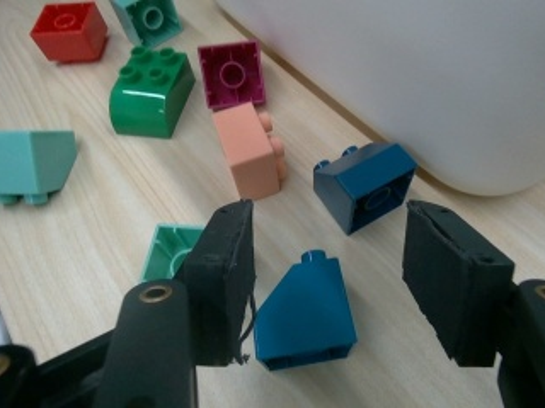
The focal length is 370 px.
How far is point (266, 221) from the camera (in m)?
0.17
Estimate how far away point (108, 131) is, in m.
0.20
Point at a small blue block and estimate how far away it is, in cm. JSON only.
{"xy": [304, 335], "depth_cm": 11.4}
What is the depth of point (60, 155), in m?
0.18
